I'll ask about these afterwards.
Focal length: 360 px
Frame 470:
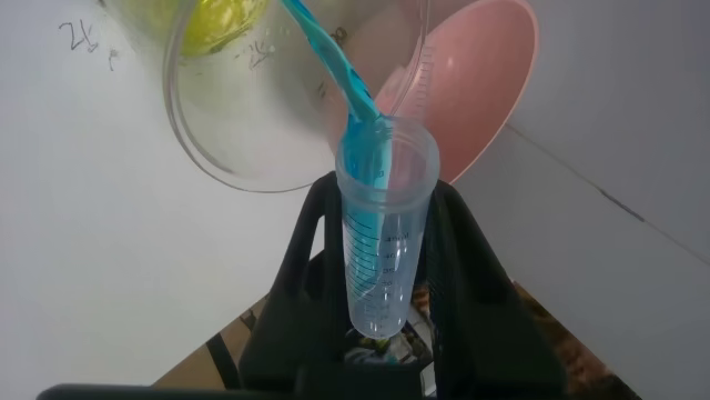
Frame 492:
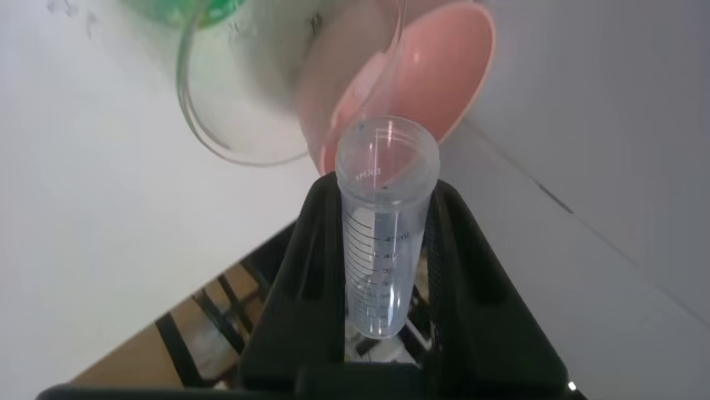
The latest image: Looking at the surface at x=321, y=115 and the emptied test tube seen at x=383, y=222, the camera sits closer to the emptied test tube seen at x=383, y=222.
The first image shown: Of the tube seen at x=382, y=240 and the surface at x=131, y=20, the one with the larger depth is the surface at x=131, y=20.
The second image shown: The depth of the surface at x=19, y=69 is 6.1 inches.
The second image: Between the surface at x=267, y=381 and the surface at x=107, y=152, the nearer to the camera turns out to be the surface at x=267, y=381.
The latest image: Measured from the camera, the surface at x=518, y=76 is 13.3 inches away.
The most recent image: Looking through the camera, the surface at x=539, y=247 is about 18.0 inches away.
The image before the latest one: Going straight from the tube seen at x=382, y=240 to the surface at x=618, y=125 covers 11.4 inches.
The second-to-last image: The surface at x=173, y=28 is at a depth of 6.4 inches.
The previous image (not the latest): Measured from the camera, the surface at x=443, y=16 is 6.5 inches away.
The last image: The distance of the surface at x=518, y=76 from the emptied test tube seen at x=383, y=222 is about 11.7 inches.
